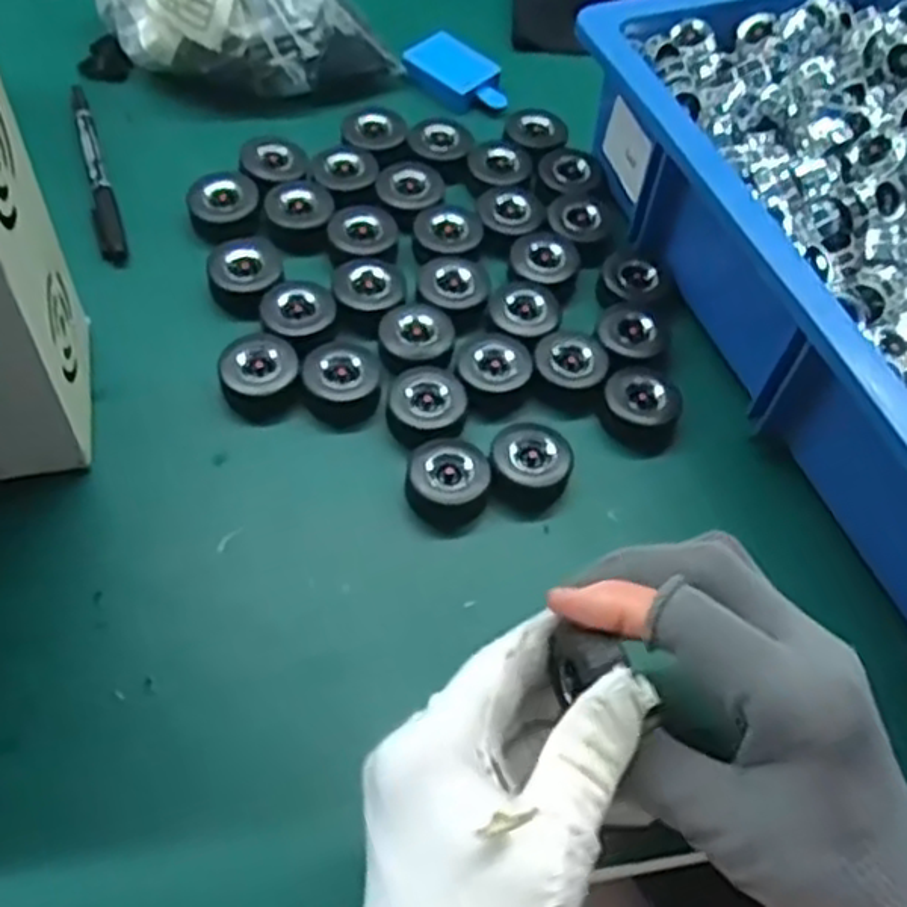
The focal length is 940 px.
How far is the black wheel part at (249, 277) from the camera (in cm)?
48.1
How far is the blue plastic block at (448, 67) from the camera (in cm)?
59.3
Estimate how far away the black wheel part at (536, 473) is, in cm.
44.1
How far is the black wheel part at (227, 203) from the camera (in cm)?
51.1
